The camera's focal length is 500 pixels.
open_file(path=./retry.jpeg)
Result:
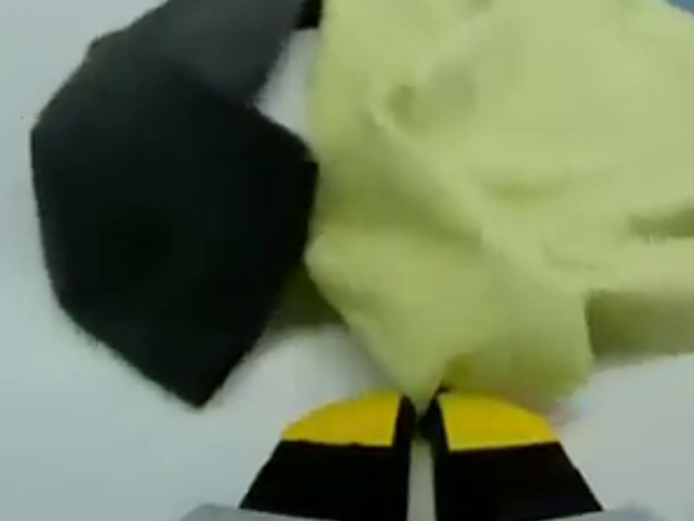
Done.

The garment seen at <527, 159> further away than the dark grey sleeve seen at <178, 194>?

yes

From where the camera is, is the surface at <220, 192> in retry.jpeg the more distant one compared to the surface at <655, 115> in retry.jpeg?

no

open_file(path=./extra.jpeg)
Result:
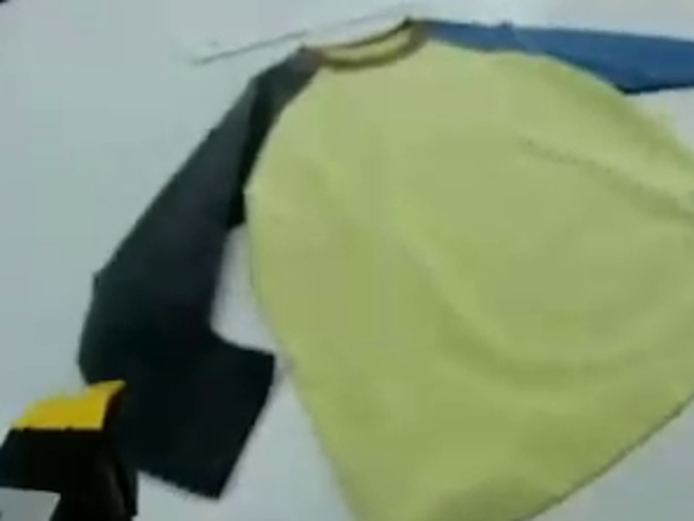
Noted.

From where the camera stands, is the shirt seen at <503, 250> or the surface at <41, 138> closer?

the shirt seen at <503, 250>

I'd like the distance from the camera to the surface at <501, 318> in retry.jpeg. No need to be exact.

5 inches

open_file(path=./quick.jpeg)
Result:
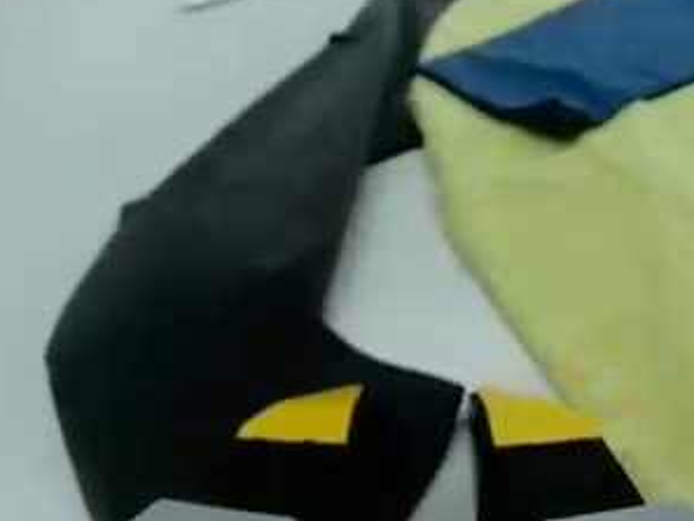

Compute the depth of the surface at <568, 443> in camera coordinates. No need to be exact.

3 inches

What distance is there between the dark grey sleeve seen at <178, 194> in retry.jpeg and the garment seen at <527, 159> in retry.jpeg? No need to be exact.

5 inches

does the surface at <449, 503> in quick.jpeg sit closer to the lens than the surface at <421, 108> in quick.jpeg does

yes

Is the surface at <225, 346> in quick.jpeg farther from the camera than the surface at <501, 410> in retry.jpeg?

yes

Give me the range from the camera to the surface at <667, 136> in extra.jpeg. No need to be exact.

13 inches

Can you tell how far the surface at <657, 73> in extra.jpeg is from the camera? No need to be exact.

16 inches

